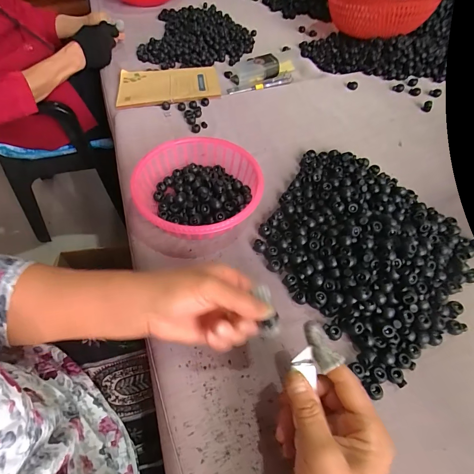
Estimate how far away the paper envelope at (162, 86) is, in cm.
64.3
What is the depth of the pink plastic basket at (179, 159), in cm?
42.3
